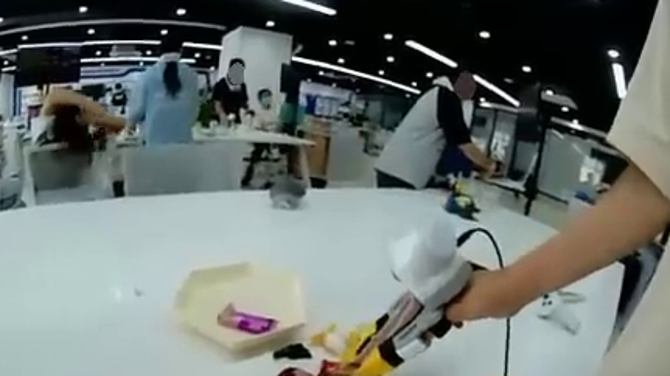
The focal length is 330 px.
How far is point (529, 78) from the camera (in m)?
4.339
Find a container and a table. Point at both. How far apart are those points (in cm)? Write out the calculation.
Container: at (202, 289), depth ≈ 54.0 cm
Table: at (122, 266), depth ≈ 58.0 cm
Offset across the image ≈ 18.8 cm
Depth offset = 58.0 - 54.0 = 4.0 cm
Total distance = √(offset across the image² + depth offset²) = √(18.8² + 4.0²) = 19.2 cm
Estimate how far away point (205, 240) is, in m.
0.754
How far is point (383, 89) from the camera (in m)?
5.544
